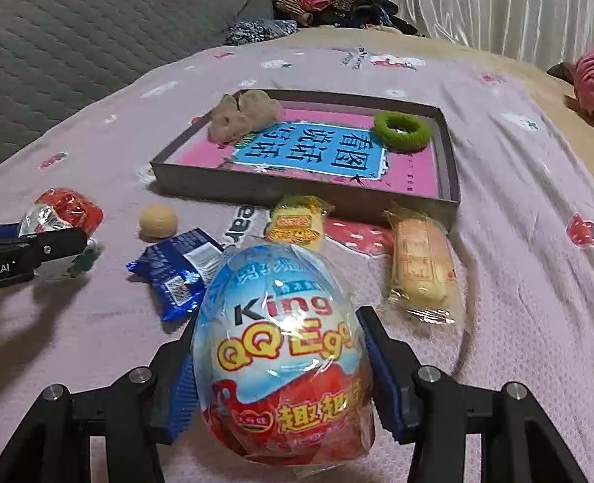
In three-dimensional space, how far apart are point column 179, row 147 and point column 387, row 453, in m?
0.356 m.
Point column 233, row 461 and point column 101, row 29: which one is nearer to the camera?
Point column 233, row 461.
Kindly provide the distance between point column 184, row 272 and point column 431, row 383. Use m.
0.161 m.
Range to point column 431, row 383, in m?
0.071 m.
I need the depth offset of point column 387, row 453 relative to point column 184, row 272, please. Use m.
-0.069 m.
